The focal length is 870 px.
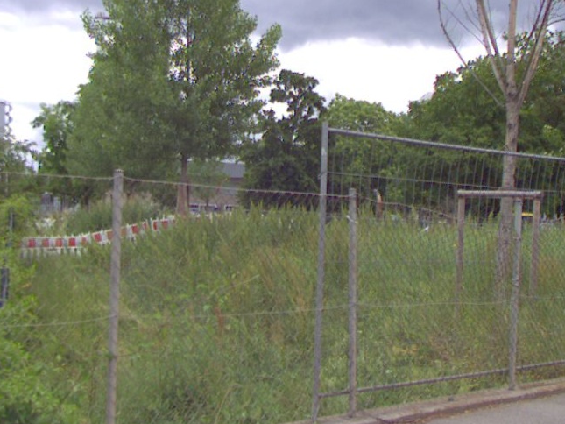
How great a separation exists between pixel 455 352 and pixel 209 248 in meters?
6.78

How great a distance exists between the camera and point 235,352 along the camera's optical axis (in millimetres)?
10427

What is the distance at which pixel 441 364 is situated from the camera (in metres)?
10.0

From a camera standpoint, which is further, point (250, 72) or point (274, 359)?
point (250, 72)

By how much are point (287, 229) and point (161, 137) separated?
258 inches

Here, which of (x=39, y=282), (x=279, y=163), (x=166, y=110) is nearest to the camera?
(x=39, y=282)

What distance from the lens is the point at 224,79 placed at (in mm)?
24907

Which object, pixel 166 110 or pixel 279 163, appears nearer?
pixel 166 110

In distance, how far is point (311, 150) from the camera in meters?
64.7

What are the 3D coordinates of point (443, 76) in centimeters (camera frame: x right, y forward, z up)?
(1135, 6338, 929)

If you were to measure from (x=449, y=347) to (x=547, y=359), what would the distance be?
1.27 meters

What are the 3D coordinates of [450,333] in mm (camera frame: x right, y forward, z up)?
(1782, 9443, -1256)

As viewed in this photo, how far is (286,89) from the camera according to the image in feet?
212

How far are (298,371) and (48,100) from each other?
63.7m

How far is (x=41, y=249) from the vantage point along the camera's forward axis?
21.9m

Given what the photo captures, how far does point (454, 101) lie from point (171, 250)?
50.4 metres

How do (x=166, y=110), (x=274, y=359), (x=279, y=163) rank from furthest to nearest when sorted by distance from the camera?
(x=279, y=163) → (x=166, y=110) → (x=274, y=359)

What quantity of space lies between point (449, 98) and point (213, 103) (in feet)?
123

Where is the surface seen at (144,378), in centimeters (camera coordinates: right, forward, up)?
(-177, 1091, -205)

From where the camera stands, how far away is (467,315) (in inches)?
347

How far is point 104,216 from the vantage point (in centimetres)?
2809

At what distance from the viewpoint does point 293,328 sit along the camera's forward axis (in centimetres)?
1179
